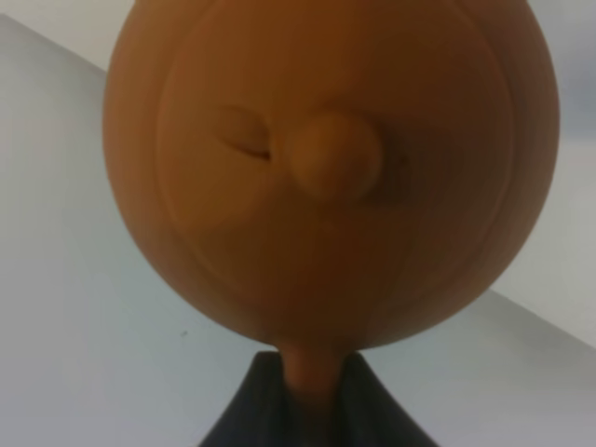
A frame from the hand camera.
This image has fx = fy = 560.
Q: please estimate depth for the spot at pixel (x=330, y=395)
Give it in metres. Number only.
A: 0.098
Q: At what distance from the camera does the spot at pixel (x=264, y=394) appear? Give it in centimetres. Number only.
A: 8.9
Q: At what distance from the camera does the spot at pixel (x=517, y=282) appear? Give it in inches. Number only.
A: 14.2
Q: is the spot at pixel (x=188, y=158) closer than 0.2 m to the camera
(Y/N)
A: Y
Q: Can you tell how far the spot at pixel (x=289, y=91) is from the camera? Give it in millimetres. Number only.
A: 84
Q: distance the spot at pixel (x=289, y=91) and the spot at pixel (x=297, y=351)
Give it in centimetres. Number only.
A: 4.4
